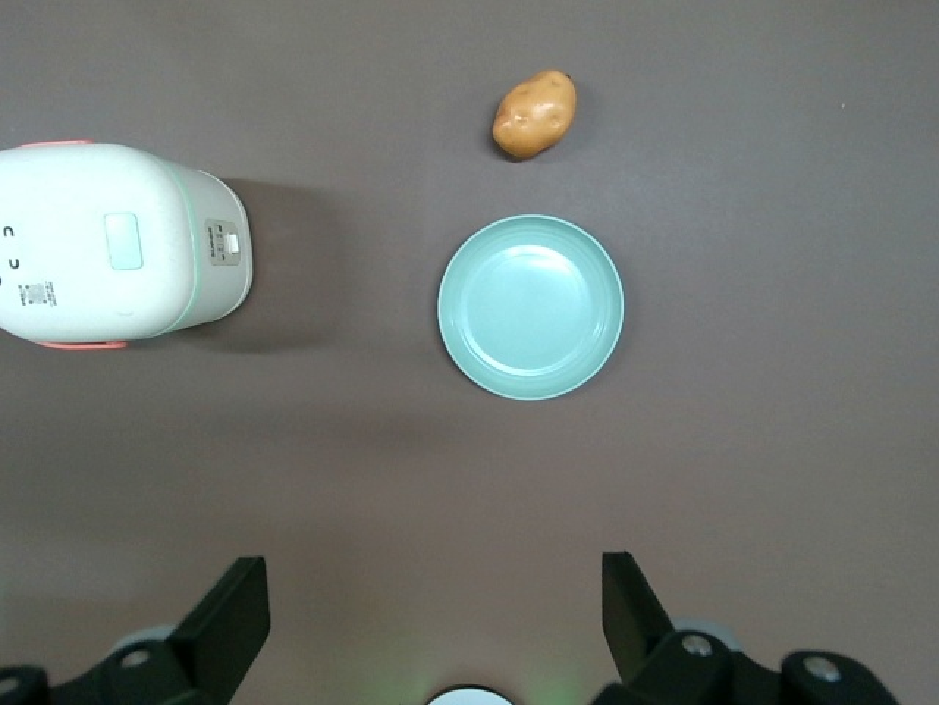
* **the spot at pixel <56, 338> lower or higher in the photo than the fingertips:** Higher
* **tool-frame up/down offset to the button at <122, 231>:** Up: 11.2 cm
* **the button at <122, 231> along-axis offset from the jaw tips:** 30.9 cm
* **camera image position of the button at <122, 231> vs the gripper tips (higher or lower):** Higher
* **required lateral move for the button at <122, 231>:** Left
